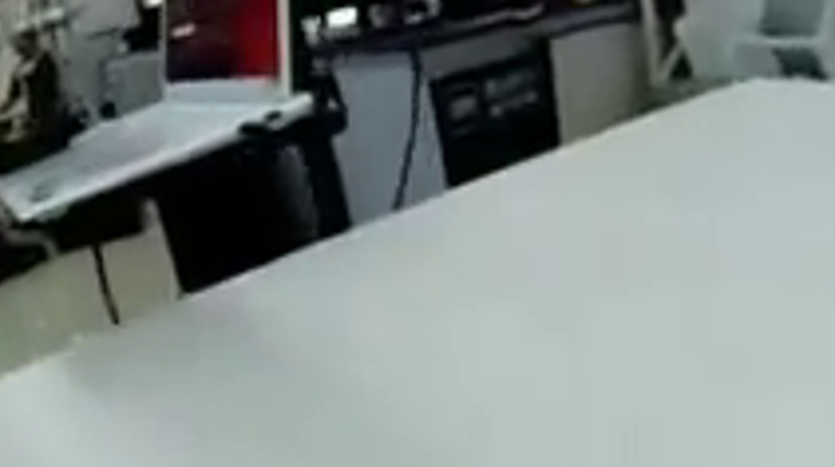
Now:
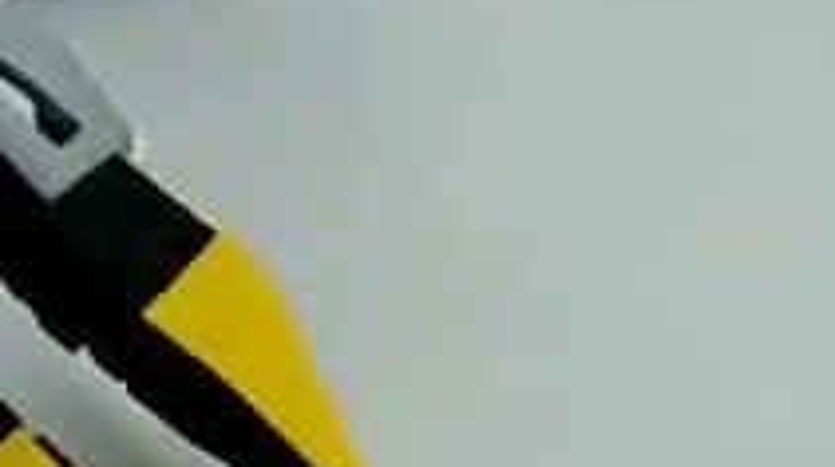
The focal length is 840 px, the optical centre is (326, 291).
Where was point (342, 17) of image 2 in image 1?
[403, 401]
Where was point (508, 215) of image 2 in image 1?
out of view
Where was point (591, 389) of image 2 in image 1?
out of view
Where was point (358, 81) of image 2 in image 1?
out of view
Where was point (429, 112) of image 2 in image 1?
out of view
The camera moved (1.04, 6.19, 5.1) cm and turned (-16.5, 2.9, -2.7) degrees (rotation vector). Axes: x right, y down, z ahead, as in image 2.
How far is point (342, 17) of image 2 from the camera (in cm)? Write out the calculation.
In image 1: (403, 401)
Lens distortion: too large to triangulate
Depth by eye ≈ 37.6 cm
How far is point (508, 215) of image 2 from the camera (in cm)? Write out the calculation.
In image 1: out of view, so can't triangulate
Depth by eye ≈ 23.1 cm
